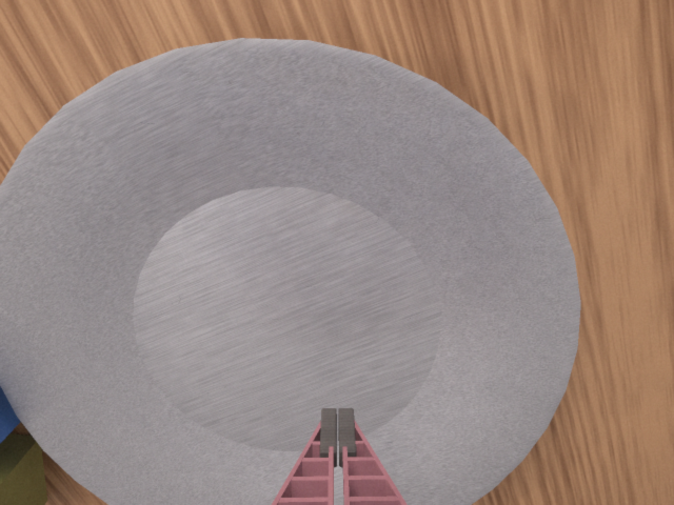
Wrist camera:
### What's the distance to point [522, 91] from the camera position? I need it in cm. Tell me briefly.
16.4 centimetres from the camera.

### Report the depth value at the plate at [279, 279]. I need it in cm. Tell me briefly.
About 18.9 centimetres.

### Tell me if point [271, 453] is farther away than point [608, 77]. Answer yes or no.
Yes

